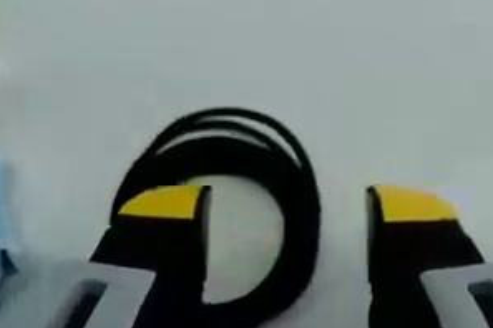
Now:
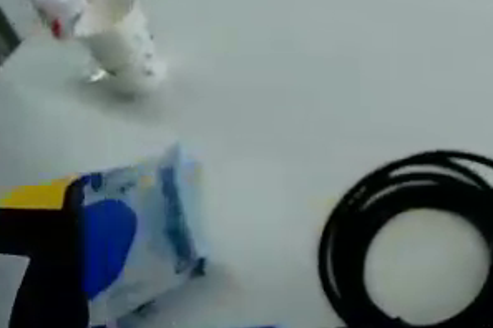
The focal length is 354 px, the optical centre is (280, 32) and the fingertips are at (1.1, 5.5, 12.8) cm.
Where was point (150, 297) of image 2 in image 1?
out of view
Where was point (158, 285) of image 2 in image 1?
out of view
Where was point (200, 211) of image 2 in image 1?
[13, 212]
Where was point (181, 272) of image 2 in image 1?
out of view
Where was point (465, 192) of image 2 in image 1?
[251, 154]
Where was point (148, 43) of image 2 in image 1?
out of view
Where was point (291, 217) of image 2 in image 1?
[94, 201]
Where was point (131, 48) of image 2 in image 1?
out of view
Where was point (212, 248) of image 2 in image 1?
[26, 243]
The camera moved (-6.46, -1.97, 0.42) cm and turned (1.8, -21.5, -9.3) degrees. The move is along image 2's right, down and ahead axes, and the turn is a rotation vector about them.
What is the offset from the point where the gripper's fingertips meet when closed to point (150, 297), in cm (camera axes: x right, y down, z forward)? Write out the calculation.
In image 1: out of view, so can't triangulate
Depth ≈ 13.8 cm
Right of the camera ≈ -6.9 cm
Down from the camera ≈ 14.0 cm
From the fingertips = (right, down, depth) - fingertips = (-6.9, 14.0, 13.8) - (1.1, 5.5, 12.8) = (-8.0, 8.5, 1.0) cm
Would the fingertips close on that exact spot? no
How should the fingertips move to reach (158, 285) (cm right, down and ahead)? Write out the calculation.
In image 1: out of view, so can't triangulate
Depth ≈ 14.5 cm
Right of the camera ≈ -6.5 cm
Down from the camera ≈ 13.6 cm
From the fingertips = (right, down, depth) - fingertips = (-6.5, 13.6, 14.5) - (1.1, 5.5, 12.8) = (-7.6, 8.1, 1.7) cm
Would the fingertips close on that exact spot? no
